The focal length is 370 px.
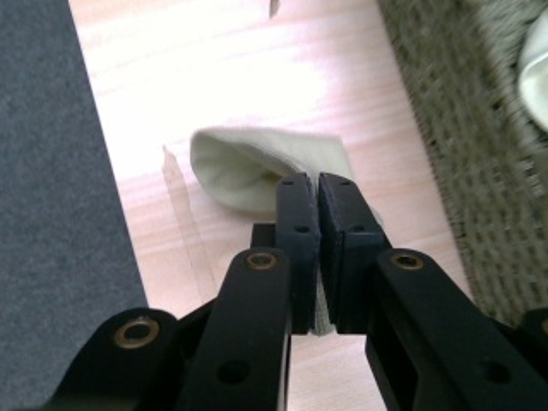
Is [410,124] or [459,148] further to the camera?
[410,124]

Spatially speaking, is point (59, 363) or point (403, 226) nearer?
point (403, 226)

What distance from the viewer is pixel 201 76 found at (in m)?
0.209

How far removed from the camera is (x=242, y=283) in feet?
0.232

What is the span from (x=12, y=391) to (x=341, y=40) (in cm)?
97.6

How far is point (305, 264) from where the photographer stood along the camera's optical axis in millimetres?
87

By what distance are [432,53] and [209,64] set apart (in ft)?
0.384

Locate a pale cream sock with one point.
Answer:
(268, 168)

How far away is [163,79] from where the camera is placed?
0.684 feet

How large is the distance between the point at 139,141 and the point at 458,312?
0.186m

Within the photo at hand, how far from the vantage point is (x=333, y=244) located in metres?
0.089

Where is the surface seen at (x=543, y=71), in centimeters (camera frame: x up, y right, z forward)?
(7.3, 14.7, 19.5)

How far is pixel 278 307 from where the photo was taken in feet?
0.210

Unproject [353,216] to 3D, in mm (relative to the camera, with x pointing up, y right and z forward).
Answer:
(-3, 20, 91)

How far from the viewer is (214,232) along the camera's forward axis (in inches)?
7.89

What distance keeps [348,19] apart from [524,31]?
0.101 metres

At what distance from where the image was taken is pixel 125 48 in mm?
210

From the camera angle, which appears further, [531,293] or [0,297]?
[0,297]
